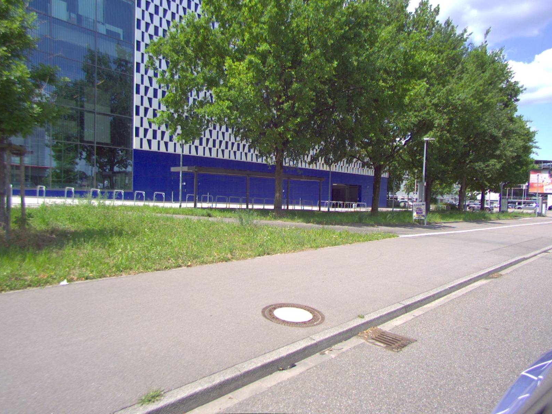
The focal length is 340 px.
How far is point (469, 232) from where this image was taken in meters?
15.4

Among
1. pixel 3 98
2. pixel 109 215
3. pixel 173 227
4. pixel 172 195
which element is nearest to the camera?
pixel 3 98

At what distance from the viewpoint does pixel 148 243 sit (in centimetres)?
719

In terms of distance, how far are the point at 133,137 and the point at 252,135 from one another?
10.9m

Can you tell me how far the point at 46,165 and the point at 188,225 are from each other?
53.7 ft

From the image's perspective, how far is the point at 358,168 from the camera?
4839 centimetres

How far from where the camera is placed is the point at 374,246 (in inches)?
380

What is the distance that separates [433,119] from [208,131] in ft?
56.9

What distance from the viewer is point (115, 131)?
31172 mm

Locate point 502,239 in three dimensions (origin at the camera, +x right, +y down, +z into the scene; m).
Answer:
(8.33, 1.16, 13.16)

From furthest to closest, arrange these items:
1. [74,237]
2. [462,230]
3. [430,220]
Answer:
[430,220] > [462,230] > [74,237]

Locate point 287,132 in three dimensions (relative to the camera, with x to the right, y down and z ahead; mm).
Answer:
(529, -3461, 16521)

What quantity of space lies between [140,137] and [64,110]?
62.1 feet

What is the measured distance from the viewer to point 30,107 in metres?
6.34

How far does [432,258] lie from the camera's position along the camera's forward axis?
8.46 metres

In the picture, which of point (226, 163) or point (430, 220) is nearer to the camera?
point (430, 220)

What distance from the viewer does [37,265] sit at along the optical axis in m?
4.76

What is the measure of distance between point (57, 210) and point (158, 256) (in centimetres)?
604

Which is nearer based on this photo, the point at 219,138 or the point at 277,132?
the point at 277,132

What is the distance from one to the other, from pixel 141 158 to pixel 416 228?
19324 mm

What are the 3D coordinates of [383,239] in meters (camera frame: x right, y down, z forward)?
(3.40, 0.98, 11.09)

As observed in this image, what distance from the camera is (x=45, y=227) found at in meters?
7.98

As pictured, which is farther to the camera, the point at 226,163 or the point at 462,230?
the point at 226,163
